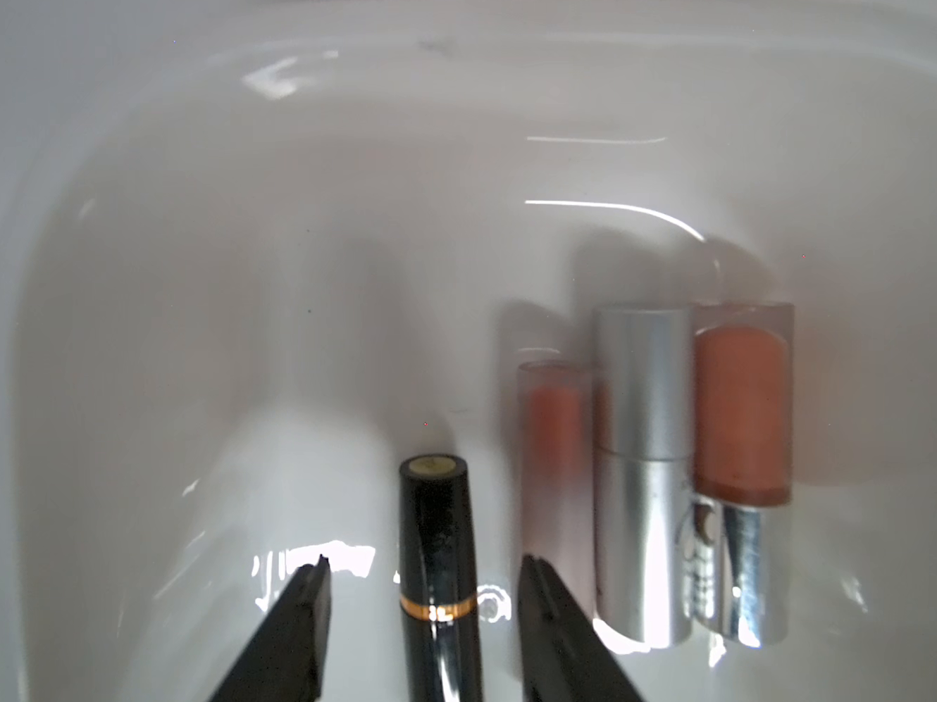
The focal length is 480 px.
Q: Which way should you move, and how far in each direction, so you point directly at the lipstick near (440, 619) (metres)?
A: Right 0.004m, then down 0.025m
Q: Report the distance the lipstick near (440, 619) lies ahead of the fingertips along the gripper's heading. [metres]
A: 0.008m
